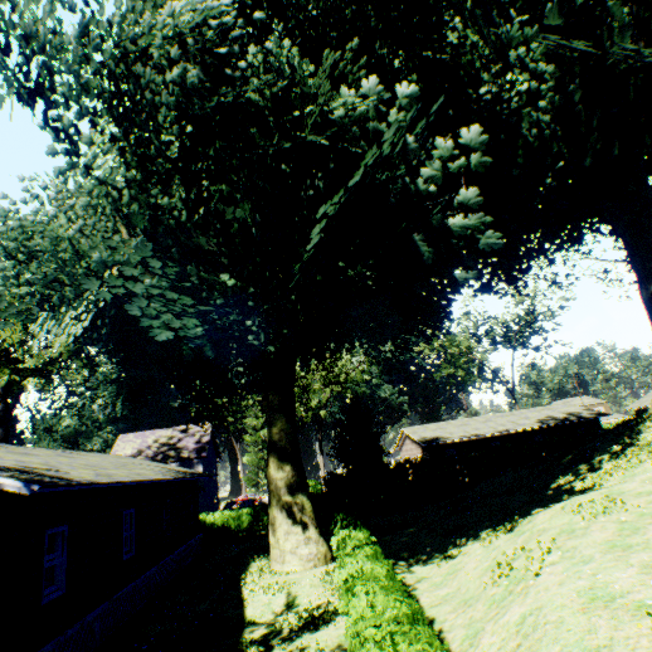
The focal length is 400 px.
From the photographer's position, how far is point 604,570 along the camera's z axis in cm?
755

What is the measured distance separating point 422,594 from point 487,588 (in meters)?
2.81

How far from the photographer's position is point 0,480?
7506 mm

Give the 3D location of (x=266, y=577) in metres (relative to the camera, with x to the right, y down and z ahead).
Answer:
(-2.26, 9.31, 14.76)

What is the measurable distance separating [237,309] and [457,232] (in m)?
7.13

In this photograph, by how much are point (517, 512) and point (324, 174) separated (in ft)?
45.4

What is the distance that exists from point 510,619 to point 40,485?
30.1 feet

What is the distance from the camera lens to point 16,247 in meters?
12.9

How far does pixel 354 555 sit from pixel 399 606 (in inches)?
162

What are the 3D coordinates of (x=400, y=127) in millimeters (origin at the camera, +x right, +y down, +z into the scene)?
(1669, -4489, 9243)

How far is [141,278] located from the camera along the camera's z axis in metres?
13.5

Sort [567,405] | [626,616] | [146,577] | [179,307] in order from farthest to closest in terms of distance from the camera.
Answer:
1. [567,405]
2. [146,577]
3. [179,307]
4. [626,616]

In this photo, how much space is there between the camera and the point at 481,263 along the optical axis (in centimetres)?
2461

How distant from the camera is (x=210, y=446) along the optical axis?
51145mm

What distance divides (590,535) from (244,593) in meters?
10.7

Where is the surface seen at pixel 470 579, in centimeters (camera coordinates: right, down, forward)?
(373, 663, 1061)

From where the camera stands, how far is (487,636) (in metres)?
7.54

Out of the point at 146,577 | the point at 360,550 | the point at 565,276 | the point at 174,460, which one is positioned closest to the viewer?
the point at 360,550

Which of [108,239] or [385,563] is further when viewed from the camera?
[108,239]

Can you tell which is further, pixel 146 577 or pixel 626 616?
pixel 146 577

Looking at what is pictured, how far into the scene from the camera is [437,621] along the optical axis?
9.31 m

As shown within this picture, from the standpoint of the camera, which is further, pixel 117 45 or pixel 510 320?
pixel 510 320

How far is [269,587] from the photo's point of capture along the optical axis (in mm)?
13196
